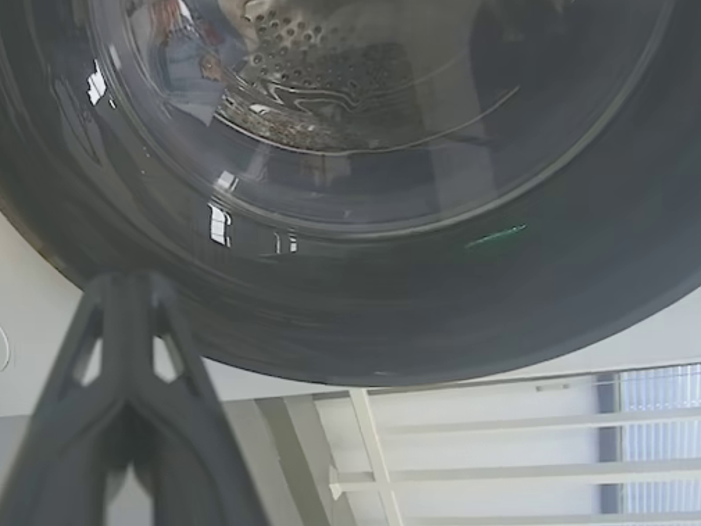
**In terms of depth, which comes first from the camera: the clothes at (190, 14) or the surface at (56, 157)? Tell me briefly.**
The surface at (56, 157), by the look of it.

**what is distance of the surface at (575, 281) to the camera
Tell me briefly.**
I'd say 413 millimetres.

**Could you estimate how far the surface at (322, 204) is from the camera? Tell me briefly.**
427 millimetres from the camera.

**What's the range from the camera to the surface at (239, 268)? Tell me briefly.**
Roughly 419 millimetres from the viewpoint.

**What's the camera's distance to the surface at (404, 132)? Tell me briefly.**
Close to 417 millimetres.

